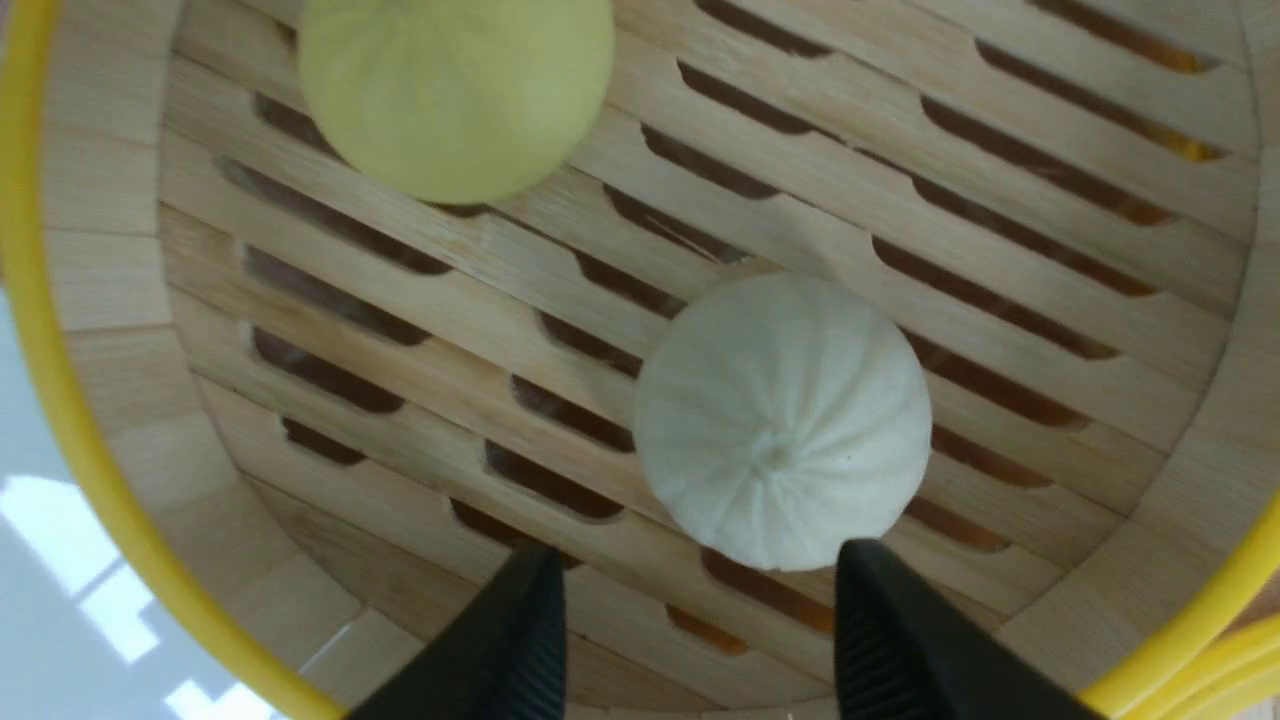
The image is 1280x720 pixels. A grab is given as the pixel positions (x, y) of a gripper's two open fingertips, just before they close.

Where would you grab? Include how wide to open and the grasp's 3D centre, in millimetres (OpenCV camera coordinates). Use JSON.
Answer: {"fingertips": [[629, 544], [919, 274]], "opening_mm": 74, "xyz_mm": [21, 6, 171]}

